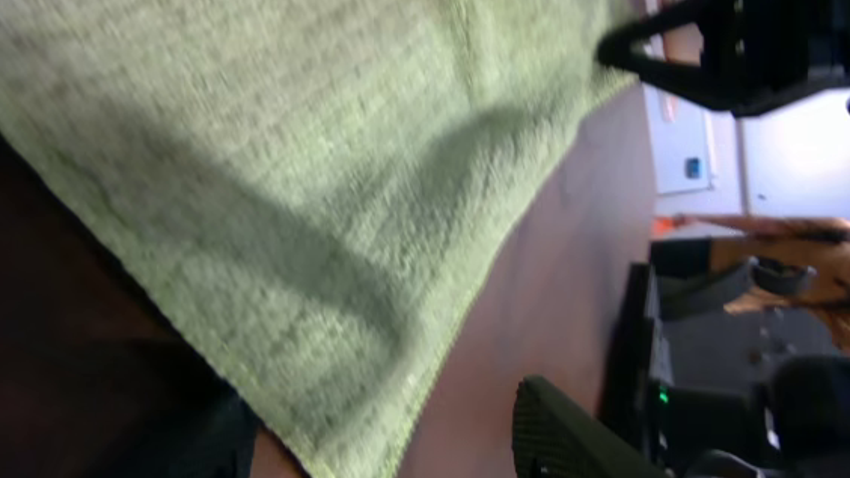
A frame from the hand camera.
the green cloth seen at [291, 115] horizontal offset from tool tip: left by 1.9 centimetres
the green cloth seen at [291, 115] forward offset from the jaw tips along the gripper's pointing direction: 4.2 centimetres
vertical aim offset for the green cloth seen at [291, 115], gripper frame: up by 4.5 centimetres
